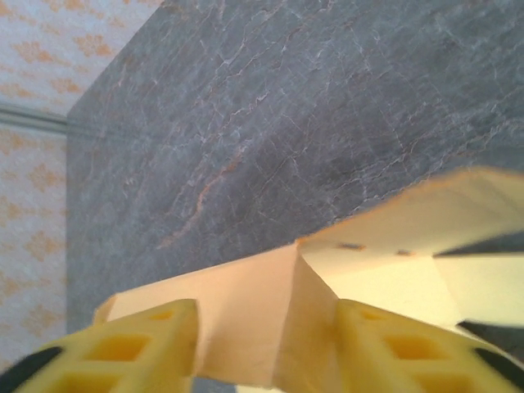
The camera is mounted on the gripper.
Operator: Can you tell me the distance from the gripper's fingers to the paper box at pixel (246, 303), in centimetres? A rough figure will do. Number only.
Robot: 1
